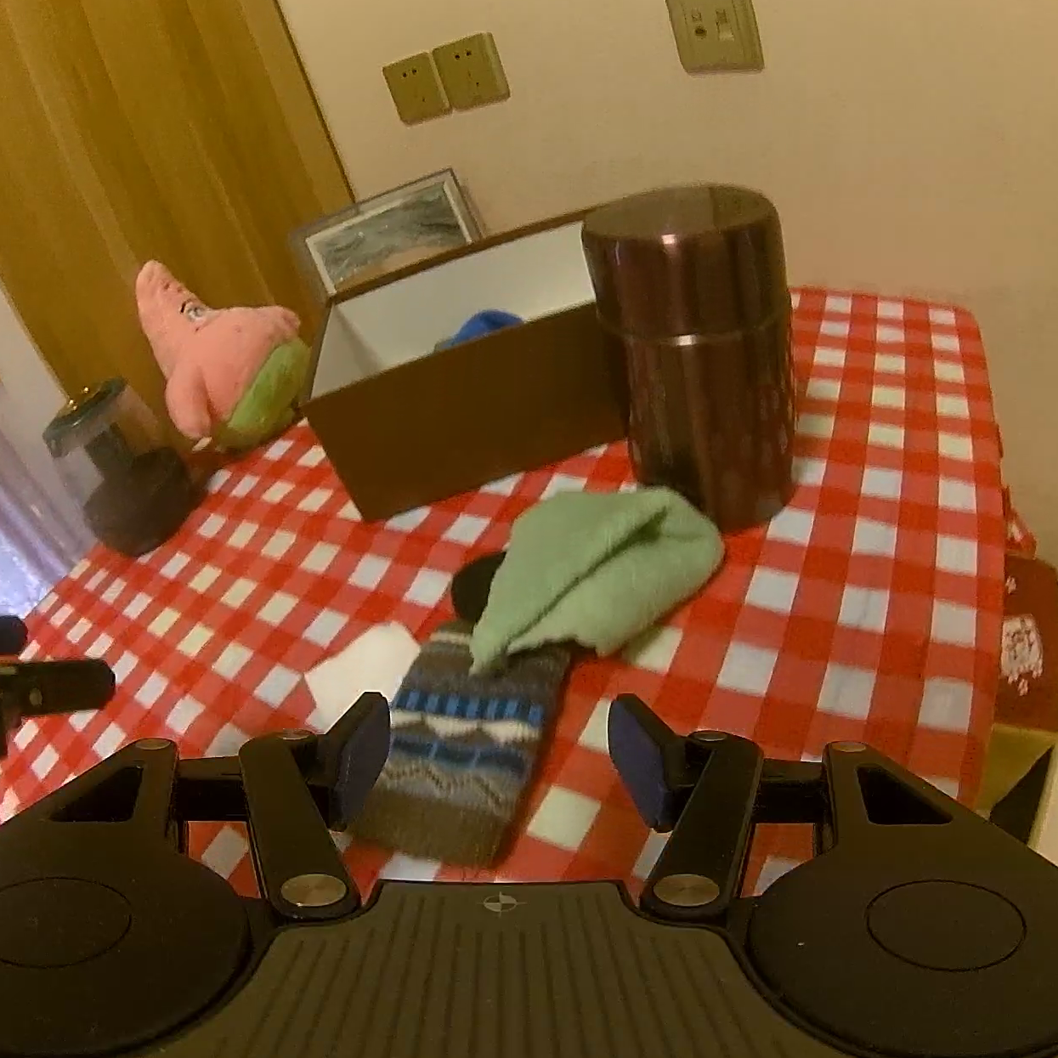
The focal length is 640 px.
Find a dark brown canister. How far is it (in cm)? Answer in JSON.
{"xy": [687, 268], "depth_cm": 26.9}
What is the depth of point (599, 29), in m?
0.487
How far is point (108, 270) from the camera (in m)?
0.564
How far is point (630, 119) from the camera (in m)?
0.555
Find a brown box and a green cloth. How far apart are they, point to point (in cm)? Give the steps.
Brown box: at (413, 425), depth ≈ 44.2 cm
Green cloth: at (592, 567), depth ≈ 33.5 cm
Gap across the image ≈ 14.7 cm
Depth gap = 44.2 - 33.5 = 10.7 cm
Straight-line distance = √(gap across the image² + depth gap²) = √(14.7² + 10.7²) = 18.2 cm
